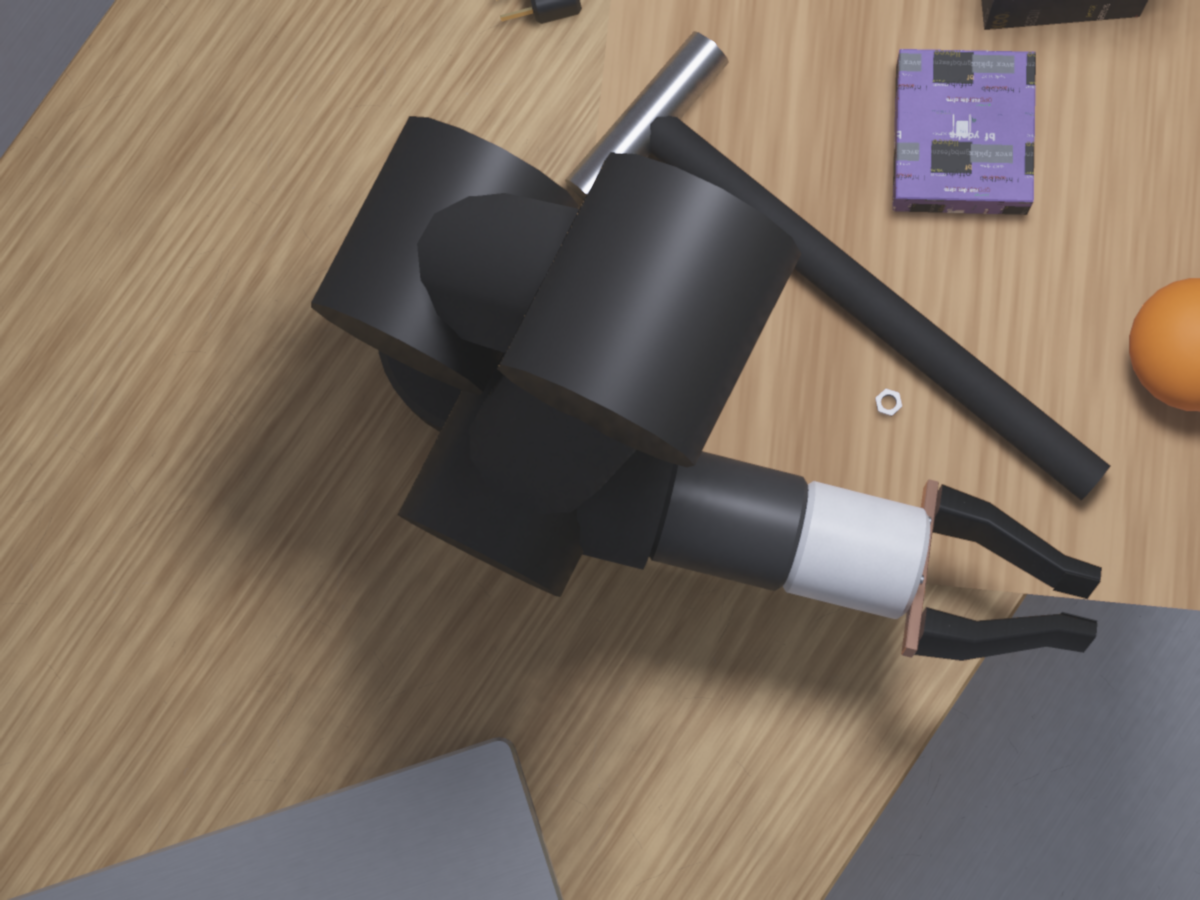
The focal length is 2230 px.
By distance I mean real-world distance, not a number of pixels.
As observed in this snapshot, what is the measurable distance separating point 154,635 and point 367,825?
16.0 cm

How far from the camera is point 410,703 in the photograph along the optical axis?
1.22 metres

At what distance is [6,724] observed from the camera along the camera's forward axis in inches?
48.39

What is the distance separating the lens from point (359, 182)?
4.138 ft

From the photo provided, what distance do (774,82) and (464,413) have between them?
302 millimetres

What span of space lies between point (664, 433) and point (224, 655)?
43.1cm

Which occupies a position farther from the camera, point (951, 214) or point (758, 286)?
point (951, 214)

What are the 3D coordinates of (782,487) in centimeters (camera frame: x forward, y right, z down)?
(109.4, 9.0, 1.8)

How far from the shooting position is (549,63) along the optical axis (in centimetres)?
126.4

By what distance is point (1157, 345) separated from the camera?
1.16m

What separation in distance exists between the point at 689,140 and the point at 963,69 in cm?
15.4

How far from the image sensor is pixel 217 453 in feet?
4.08

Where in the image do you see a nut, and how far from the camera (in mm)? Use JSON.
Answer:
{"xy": [894, 396], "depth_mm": 1218}

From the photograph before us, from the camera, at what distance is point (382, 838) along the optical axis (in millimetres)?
1195

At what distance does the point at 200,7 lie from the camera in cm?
128.2

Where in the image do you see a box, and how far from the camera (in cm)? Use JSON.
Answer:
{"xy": [964, 131], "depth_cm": 121.3}

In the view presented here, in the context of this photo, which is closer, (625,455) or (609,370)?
(609,370)

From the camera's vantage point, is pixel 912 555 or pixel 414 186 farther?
pixel 912 555

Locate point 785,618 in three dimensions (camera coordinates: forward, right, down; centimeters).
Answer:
(121.0, 10.1, 9.1)
